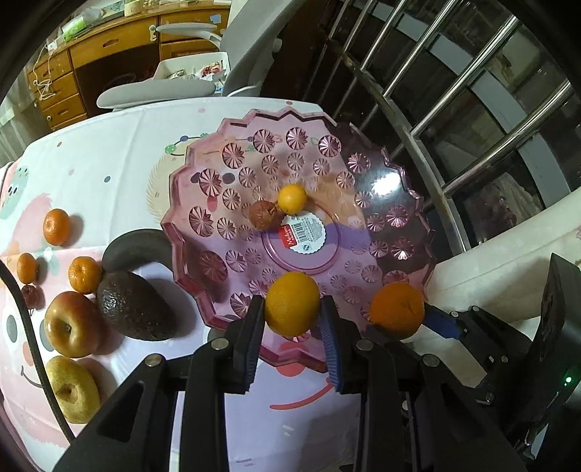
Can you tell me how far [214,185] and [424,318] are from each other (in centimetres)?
22.7

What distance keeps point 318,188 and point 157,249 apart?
200mm

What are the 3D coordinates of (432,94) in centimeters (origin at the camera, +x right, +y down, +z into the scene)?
(23.6, -25.1, 24.7)

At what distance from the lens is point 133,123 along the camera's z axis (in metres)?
0.25

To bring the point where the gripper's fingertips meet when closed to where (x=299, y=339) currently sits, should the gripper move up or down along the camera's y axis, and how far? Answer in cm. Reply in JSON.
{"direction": "down", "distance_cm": 3.5}

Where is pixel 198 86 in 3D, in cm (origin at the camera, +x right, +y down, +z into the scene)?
(-16.3, -28.5, 29.8)

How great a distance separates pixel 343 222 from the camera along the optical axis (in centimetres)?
27.4

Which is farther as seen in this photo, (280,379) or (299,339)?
(280,379)

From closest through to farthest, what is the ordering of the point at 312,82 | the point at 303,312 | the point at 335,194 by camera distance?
the point at 303,312
the point at 335,194
the point at 312,82

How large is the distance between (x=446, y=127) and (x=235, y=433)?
1.627 ft

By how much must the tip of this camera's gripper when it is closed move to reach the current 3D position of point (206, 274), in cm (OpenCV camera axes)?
(-6.4, -1.3, 3.3)

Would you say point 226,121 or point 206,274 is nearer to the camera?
point 206,274

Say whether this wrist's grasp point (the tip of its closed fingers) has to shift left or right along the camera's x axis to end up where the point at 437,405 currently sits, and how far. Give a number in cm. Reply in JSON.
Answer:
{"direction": "right", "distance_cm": 4.3}

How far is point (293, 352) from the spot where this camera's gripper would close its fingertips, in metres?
0.04

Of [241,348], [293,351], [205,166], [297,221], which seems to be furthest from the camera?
[297,221]

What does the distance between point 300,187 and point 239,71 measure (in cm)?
34.5

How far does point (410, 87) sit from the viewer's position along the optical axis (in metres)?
0.28

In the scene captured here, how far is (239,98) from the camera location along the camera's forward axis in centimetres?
31.9

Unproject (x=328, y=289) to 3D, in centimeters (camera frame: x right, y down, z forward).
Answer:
(4.1, 4.5, 23.1)

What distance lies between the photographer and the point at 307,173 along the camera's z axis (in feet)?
0.89

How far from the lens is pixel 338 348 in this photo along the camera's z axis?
74 mm

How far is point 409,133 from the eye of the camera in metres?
0.31

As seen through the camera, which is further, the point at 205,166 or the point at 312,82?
the point at 312,82

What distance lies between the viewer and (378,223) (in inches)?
10.27

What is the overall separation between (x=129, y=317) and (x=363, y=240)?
262 millimetres

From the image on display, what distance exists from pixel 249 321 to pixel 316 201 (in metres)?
0.21

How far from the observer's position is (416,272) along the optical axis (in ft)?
0.69
